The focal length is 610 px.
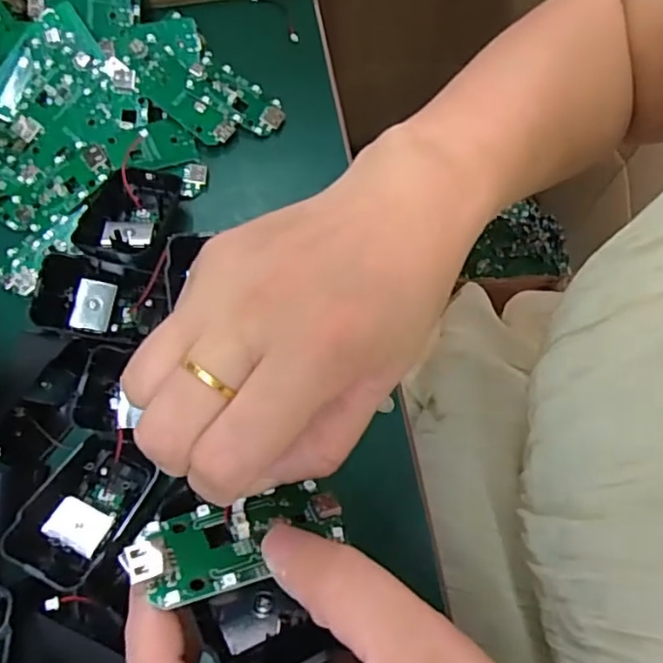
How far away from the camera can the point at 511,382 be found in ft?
1.091

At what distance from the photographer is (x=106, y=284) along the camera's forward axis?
0.338m

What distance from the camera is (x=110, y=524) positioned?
295 millimetres

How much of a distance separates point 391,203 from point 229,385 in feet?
0.256

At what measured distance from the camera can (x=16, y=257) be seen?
0.358 metres

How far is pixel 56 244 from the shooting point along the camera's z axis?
0.360 metres

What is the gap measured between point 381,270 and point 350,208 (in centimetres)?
3.1

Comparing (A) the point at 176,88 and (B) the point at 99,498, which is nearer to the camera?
(B) the point at 99,498

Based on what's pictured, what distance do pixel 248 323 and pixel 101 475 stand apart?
0.630 ft

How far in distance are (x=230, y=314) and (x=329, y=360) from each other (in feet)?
0.097

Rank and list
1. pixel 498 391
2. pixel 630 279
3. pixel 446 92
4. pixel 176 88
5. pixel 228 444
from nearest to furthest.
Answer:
1. pixel 228 444
2. pixel 630 279
3. pixel 446 92
4. pixel 498 391
5. pixel 176 88

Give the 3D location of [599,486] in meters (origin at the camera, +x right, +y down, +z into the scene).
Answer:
(0.081, 0.047, 0.184)

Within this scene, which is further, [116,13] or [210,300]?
[116,13]

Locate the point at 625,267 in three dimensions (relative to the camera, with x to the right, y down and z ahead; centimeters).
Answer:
(10.6, -2.3, 21.9)

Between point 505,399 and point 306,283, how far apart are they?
0.200 meters

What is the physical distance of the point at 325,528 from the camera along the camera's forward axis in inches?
7.40

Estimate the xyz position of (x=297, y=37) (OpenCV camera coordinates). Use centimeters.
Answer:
(-2.4, -20.4, 42.2)

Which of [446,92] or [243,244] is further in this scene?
[446,92]

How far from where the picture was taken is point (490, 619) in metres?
0.303

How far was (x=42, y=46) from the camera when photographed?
1.242 ft

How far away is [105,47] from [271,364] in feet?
1.073

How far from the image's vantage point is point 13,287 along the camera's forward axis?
0.351m

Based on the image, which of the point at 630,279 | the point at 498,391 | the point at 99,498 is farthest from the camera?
the point at 498,391
